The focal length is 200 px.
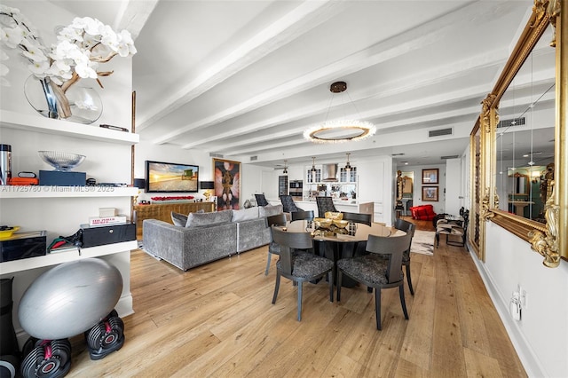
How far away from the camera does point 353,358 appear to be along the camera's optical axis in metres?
1.47

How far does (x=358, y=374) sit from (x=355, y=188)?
660cm

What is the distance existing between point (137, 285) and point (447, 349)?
3297 millimetres

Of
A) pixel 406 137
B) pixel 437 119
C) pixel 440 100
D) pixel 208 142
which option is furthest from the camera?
pixel 208 142

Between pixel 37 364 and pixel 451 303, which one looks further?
pixel 451 303

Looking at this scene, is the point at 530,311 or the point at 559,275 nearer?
the point at 559,275

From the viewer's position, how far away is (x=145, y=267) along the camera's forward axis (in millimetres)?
3109

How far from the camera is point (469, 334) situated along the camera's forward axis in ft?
5.65

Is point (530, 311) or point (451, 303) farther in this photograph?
point (451, 303)

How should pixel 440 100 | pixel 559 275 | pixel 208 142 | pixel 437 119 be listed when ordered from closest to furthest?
pixel 559 275, pixel 440 100, pixel 437 119, pixel 208 142

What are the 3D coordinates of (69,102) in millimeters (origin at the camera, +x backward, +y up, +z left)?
(-1589, 687, 1703)

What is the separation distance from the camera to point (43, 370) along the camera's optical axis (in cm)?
122

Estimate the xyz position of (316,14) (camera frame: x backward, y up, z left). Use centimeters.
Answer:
(-150, 131, -24)

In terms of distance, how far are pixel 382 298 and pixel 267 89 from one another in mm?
3135

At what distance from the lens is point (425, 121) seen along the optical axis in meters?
3.73

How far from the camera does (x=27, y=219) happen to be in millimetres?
1515

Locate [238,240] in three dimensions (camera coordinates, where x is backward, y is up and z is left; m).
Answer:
(-3.65, -0.95, 0.84)

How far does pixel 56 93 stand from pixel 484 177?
4.46m

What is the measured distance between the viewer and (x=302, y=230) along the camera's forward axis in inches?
100

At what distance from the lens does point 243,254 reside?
3762mm

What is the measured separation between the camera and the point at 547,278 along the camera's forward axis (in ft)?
3.95

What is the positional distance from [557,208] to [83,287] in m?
2.67

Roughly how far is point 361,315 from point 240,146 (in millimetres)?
5992
